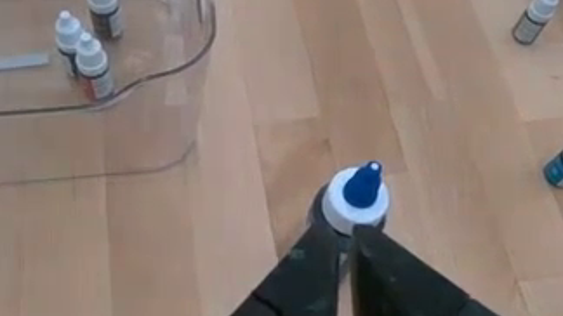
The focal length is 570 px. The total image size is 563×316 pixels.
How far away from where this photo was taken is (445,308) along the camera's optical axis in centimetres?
7.1

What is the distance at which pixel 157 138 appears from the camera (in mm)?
305

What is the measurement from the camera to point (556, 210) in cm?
34.9

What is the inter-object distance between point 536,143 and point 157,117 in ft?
0.819

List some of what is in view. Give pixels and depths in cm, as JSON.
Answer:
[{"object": "blue-tipped bottle", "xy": [357, 195], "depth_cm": 23.7}]

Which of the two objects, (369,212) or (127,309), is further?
(127,309)

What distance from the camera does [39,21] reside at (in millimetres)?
380

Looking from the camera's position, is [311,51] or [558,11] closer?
[311,51]

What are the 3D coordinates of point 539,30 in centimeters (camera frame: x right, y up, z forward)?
(19.1, 9.4, 41.3)

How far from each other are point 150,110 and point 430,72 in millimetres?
210

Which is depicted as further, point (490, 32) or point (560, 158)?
point (490, 32)

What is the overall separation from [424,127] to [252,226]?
0.442 ft

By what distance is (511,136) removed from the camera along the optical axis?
0.375 metres

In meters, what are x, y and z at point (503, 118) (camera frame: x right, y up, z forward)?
(0.151, 0.027, 0.382)

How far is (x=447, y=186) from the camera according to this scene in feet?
1.145

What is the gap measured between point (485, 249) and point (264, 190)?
0.135 meters

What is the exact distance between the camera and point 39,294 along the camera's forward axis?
11.41 inches

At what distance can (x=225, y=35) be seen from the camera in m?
0.392
